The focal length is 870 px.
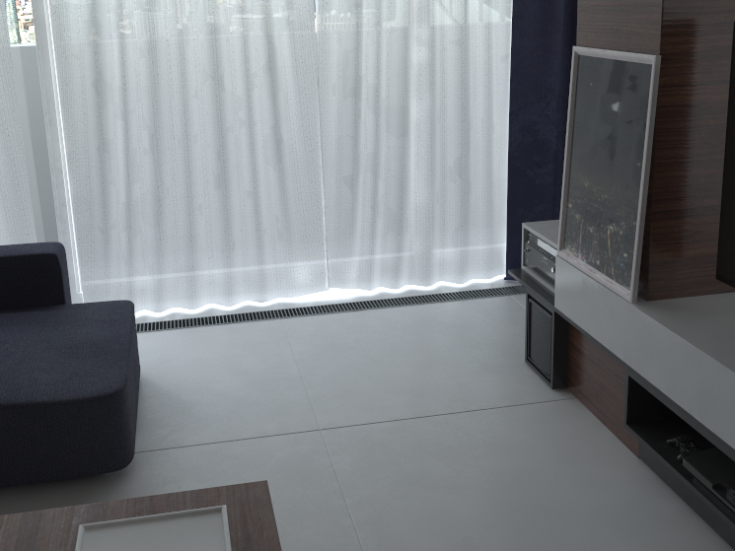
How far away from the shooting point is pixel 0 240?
12.4ft

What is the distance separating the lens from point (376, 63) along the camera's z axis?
12.6ft

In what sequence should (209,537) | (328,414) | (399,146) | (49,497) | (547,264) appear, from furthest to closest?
(399,146) > (547,264) > (328,414) > (49,497) > (209,537)

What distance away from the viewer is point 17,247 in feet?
10.7

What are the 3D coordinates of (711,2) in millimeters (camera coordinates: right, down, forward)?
(923, -732, 2322)

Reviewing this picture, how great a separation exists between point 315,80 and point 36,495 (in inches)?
82.2

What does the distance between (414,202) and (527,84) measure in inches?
29.9

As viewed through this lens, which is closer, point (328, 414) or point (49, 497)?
point (49, 497)

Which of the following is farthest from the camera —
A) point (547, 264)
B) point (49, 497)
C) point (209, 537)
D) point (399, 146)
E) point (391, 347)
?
point (399, 146)

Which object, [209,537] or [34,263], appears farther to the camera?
[34,263]

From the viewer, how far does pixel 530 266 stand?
3393mm

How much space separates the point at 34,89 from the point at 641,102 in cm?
259

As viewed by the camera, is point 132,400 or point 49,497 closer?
point 49,497

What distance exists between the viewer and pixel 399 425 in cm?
294

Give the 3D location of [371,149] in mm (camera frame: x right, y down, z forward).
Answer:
(18, -581, 3978)

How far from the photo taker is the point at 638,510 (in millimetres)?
2463

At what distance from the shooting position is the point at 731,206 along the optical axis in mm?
2363

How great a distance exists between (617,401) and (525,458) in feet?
1.16

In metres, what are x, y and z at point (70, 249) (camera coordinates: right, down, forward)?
(-1.36, -0.12, 3.93)

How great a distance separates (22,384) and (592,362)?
1.81 metres

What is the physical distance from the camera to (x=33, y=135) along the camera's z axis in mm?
3777

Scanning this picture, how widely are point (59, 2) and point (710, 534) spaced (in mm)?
3025

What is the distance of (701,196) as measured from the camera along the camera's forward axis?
8.18 feet
